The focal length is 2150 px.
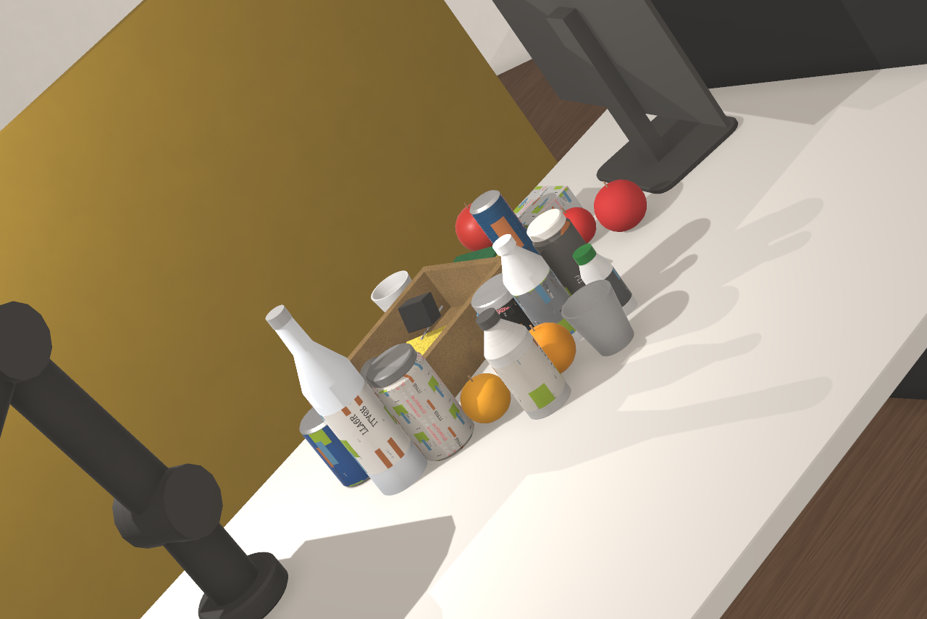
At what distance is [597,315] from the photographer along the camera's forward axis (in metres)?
2.81

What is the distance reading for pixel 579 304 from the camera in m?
2.88

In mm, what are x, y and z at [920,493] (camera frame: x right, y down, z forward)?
(721, 291, 3391)

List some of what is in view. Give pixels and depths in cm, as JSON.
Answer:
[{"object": "jar", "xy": [420, 402], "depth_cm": 284.9}]

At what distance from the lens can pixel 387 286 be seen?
3300mm

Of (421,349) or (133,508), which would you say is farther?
(421,349)

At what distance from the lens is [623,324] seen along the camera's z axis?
2838 millimetres

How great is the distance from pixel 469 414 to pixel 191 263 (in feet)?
2.45

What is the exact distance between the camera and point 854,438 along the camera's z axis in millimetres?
2413

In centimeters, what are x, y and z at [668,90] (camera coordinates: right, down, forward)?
(29.2, -31.2, 307.0)

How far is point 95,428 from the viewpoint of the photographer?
272.2cm

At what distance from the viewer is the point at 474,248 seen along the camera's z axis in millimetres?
3335

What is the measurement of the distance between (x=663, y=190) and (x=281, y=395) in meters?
0.77

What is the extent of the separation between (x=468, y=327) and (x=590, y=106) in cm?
252.0

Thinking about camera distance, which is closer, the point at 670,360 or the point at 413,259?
the point at 670,360

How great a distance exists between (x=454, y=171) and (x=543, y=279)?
857 millimetres

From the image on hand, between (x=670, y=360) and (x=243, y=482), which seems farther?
(x=243, y=482)

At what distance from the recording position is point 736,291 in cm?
278.8
